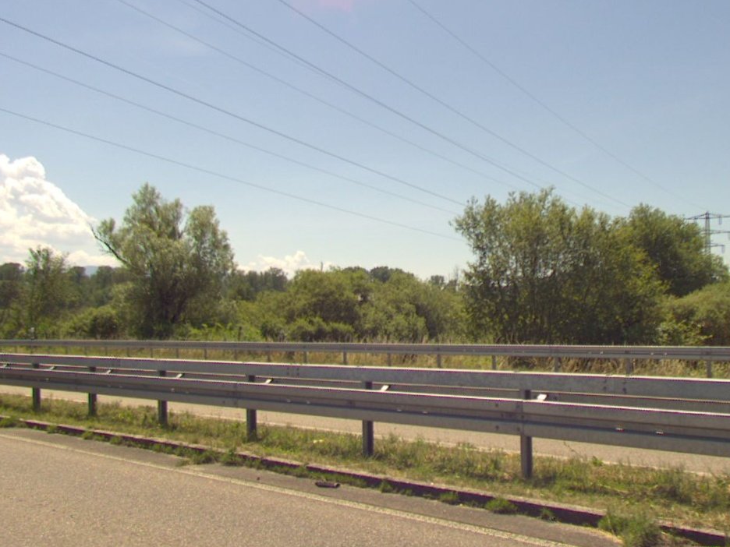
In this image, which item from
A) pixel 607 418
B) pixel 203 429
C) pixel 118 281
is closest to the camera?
pixel 607 418

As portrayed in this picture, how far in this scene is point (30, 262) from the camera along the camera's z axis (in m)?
61.9

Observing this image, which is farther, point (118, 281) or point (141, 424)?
point (118, 281)

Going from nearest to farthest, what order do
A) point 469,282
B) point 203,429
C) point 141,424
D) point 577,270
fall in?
point 203,429 < point 141,424 < point 577,270 < point 469,282

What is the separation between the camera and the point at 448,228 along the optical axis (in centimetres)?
3247

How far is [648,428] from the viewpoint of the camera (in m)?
5.90

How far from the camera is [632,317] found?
30.6 m

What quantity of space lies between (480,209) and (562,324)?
5.96 metres

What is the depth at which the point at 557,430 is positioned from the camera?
6.34 m

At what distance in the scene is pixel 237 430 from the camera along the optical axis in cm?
1076

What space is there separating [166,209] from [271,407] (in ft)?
154

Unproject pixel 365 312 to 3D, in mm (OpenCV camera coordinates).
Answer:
(34, 2364, 47715)

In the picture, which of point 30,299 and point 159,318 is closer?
point 159,318

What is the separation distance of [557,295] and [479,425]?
23612 millimetres

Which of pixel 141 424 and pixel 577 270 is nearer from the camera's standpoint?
pixel 141 424

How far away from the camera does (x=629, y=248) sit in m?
31.5

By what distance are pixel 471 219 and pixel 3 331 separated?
48.4 m

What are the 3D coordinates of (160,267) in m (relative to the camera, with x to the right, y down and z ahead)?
(-13.35, -0.36, 51.32)

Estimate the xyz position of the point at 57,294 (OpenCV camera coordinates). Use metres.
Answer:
(-24.68, 1.63, 63.32)

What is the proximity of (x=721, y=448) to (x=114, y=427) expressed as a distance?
26.9ft

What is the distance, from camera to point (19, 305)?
62.9 metres

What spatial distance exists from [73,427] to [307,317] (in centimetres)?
3518

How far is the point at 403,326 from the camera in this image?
4467 cm
